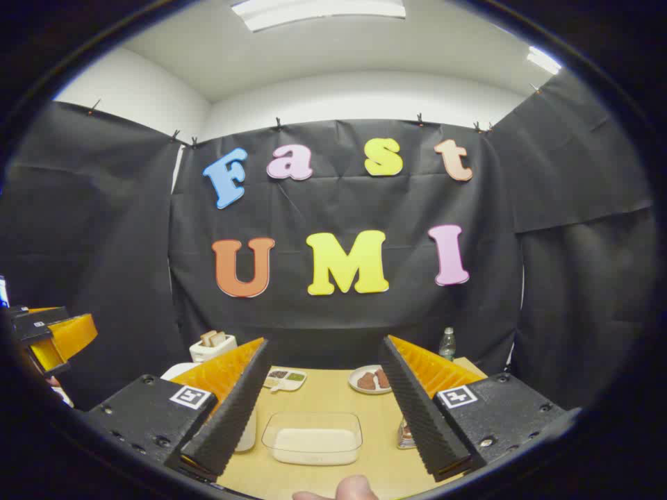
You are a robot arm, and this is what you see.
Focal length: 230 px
(1) What distance is the surface at (212, 219) from the camera at, in mm?
Solution: 1012 mm.
(2) I want to know how far the surface at (315, 412) is from the camera. Report lengths in mm.
Solution: It's about 503 mm away.
(3) What is the true 3D distance from the surface at (143, 309) to the surface at (310, 159), in mm?
Solution: roughly 1207 mm
